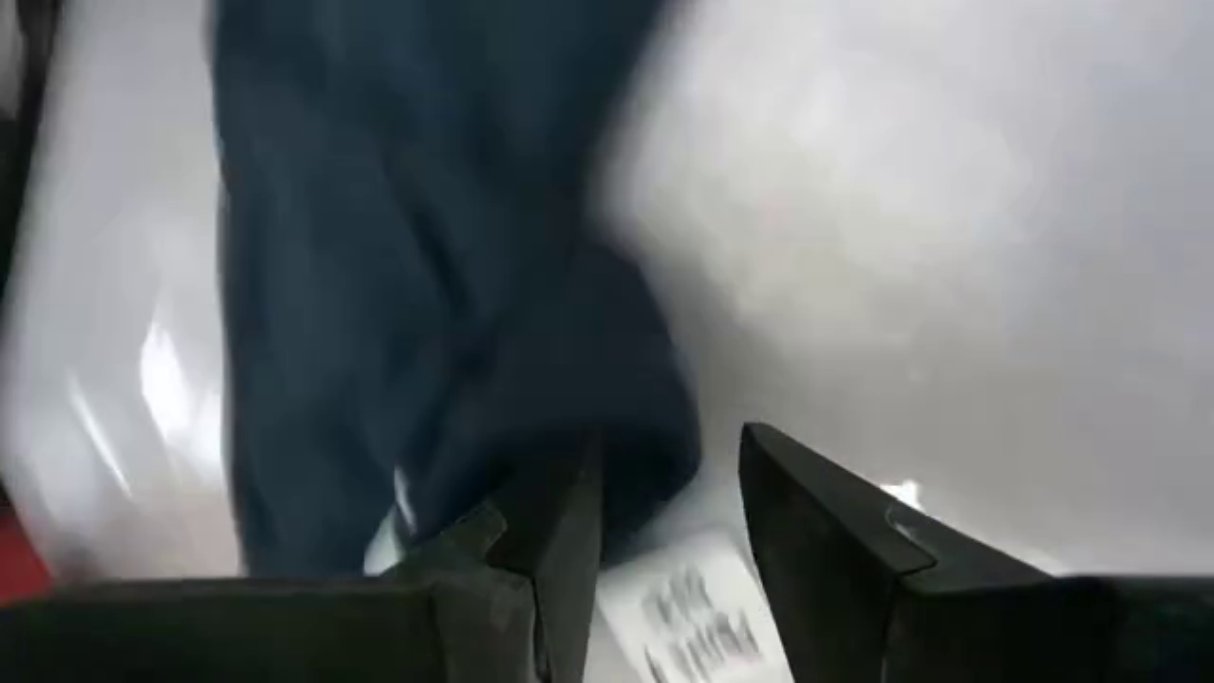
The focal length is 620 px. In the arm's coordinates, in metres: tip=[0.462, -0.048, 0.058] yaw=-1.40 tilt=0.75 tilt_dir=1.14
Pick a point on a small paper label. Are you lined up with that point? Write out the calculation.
Small paper label: at (685, 608)
Where the gripper would land if lowered vertically: (777, 433)
Error right in the image ≈ -0.025 m
Error up in the image ≈ -0.047 m
Image right, in the arm's axes = (cos(yaw), sin(yaw)) = (cos(-1.40), sin(-1.40)) = (0.170, -0.985)
Image up, in the arm's axes = (-sin(yaw), cos(yaw)) = (0.985, 0.170)
Move = error right × image right + error up × image up = -0.025 × (0.170, -0.985) + (-0.047) × (0.985, 0.170) = (-0.051, 0.017) m
New position = tip + move = (0.462, -0.048) + (-0.051, 0.017) = (0.411, -0.031) m
Distance to move = √((-0.051)² + 0.017²) = 0.054 m
Lined up (within 0.02 m)? 0.054 ≥ 0.02, so no
